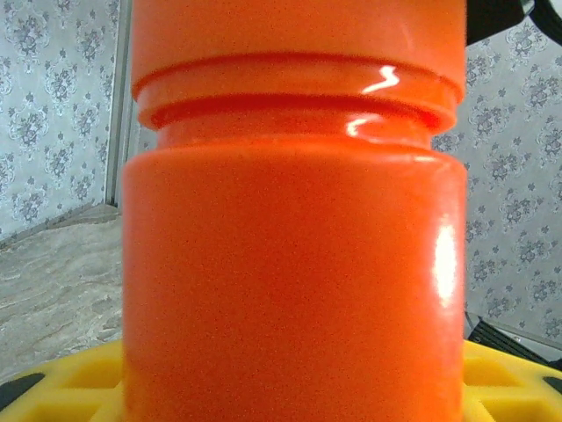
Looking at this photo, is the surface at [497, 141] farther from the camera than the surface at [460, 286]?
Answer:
Yes
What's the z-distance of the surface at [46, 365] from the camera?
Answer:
Seen from the camera, the surface at [46, 365] lies at a depth of 6.6 centimetres.
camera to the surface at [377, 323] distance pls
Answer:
The picture puts the surface at [377, 323] at a depth of 4.7 centimetres.
